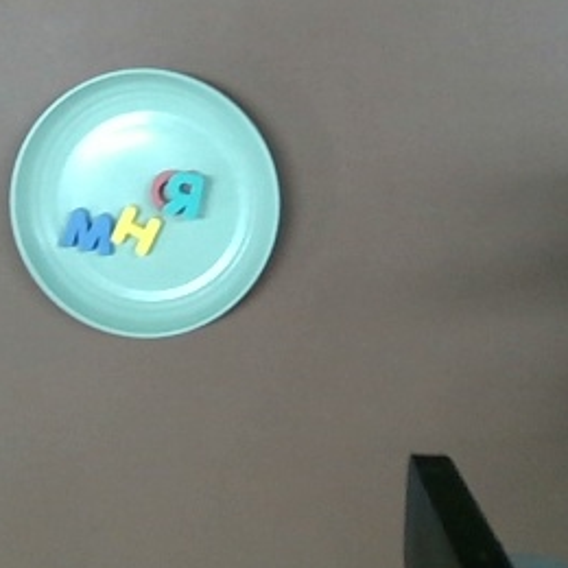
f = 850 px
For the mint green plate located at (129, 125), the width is 0.199 metres.
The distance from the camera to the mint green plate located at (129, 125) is 0.639 metres.
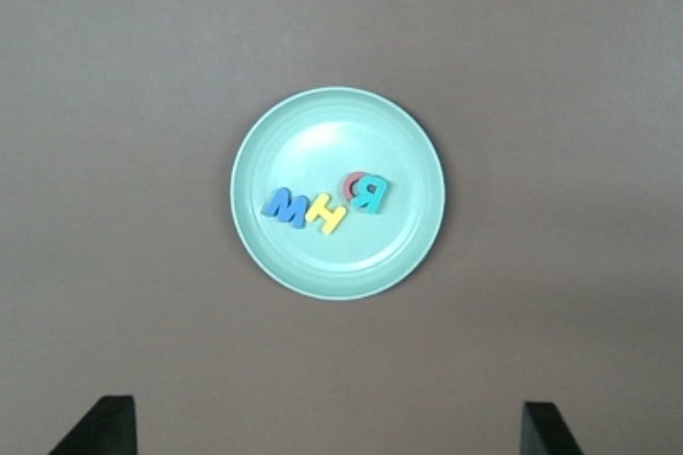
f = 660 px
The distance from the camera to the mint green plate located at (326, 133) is 0.621 metres.
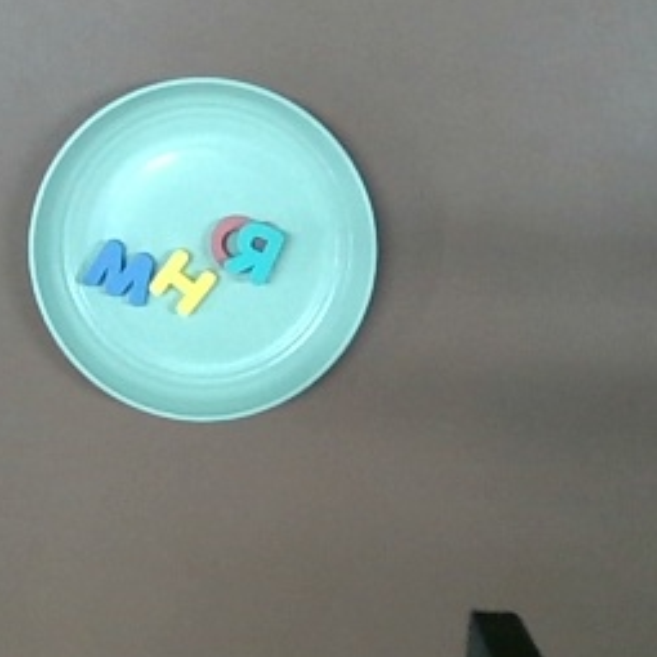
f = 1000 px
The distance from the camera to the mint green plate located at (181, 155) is 0.583 metres.
